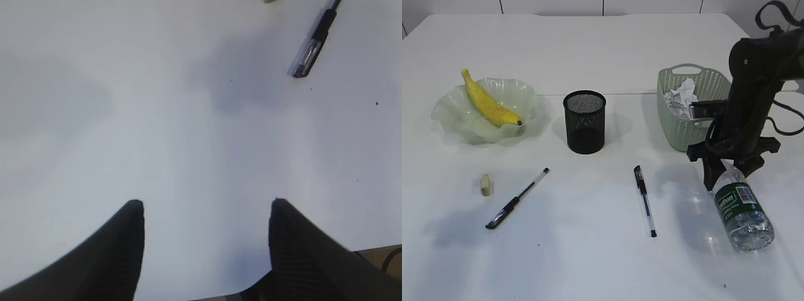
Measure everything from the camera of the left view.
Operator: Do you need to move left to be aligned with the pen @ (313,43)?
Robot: no
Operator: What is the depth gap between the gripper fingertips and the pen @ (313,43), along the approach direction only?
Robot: 7.7 in
